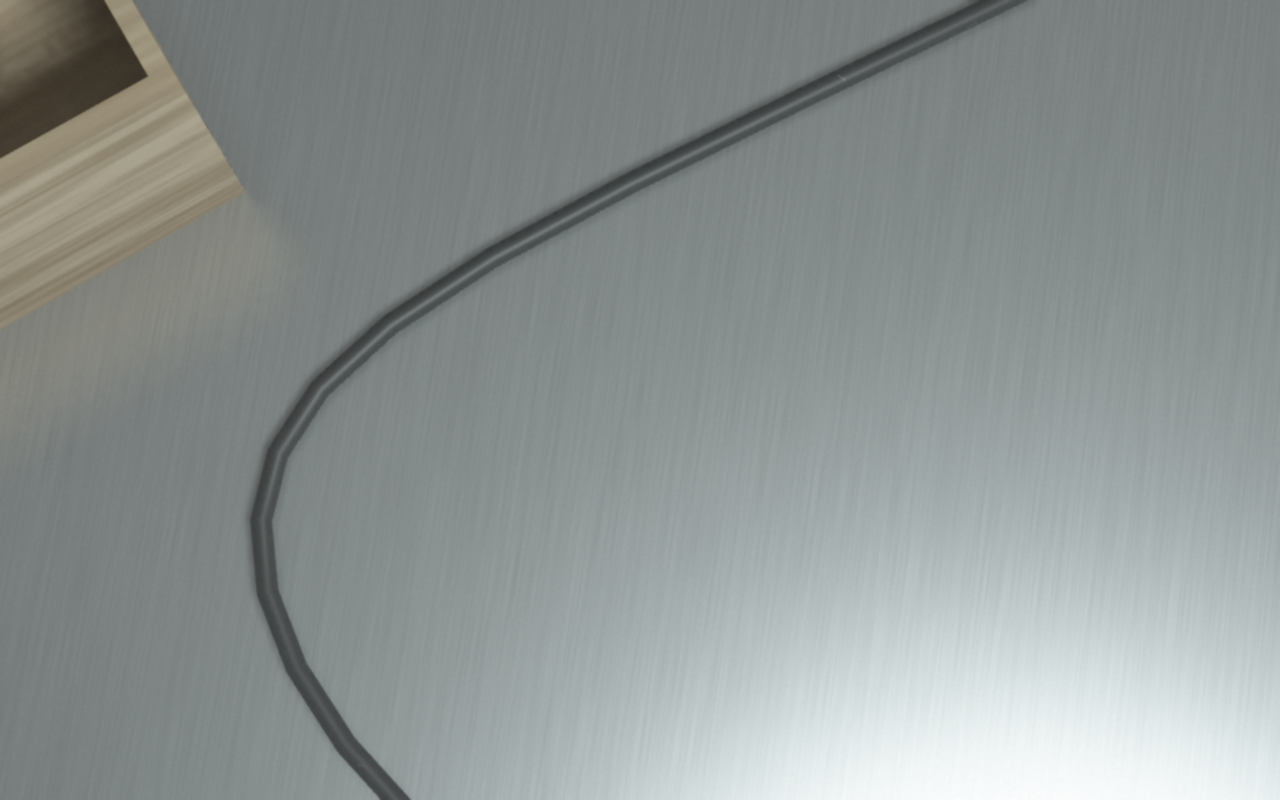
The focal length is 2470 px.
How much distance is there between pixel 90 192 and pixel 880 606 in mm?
210

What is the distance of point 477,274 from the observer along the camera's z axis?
0.608 m

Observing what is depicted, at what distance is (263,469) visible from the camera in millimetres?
600

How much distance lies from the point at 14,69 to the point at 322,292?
9.6cm

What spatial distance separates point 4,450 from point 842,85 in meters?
0.225

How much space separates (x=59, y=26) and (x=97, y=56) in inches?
0.50

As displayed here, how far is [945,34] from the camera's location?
618 millimetres

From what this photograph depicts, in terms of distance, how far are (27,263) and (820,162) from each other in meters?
0.194

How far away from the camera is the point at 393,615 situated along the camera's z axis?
23.52 inches

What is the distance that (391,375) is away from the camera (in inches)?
23.94

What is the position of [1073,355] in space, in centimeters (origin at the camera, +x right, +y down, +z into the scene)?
(10.7, -1.1, 60.9)

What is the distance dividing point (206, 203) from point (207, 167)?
0.079 ft

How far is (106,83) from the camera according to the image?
618 millimetres

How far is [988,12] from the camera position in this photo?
2.032 feet

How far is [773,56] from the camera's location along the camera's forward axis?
2.042 feet

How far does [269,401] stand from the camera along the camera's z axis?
0.607m

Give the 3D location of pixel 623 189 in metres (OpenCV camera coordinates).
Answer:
(-0.004, -0.052, 0.611)

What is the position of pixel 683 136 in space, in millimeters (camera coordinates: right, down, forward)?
(11, -66, 619)
